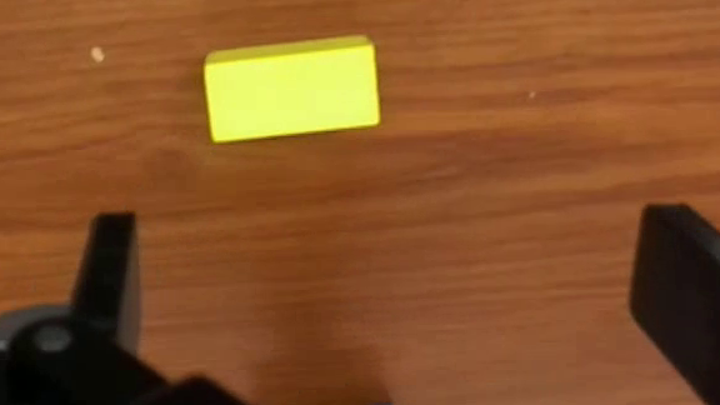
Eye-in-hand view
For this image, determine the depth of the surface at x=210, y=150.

359 millimetres.

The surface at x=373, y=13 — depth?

348 millimetres.

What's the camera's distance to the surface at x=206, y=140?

358 millimetres.

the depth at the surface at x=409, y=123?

363 millimetres.

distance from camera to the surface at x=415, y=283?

384 millimetres.

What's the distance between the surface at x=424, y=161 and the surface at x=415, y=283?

52 millimetres.

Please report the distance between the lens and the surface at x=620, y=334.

399 millimetres.

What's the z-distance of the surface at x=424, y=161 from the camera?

368 millimetres.

